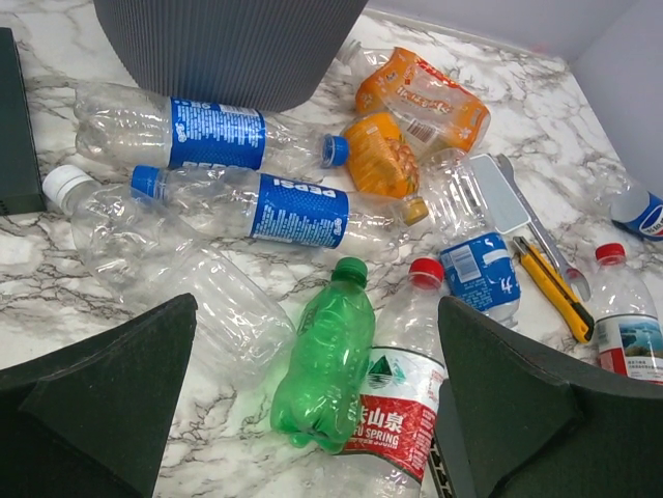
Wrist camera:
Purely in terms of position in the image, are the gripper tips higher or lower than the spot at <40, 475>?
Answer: higher
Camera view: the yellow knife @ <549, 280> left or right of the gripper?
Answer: right
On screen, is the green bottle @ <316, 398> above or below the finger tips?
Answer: below
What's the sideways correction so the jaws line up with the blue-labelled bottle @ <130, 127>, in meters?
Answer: left by 0.151 meters
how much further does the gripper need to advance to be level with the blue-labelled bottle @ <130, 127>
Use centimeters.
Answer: 19.2 centimeters
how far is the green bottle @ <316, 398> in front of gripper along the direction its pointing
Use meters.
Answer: 0.016 meters
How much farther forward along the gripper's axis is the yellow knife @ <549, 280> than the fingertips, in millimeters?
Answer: 201 millimeters
